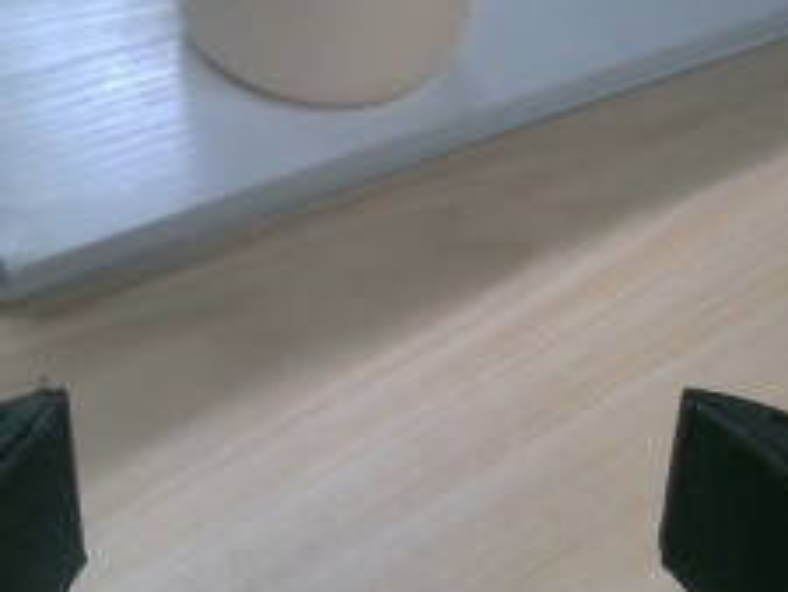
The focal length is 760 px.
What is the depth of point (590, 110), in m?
0.258
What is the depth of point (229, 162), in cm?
19.6
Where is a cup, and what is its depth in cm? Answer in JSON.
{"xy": [334, 33], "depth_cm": 19.2}
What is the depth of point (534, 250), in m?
0.215
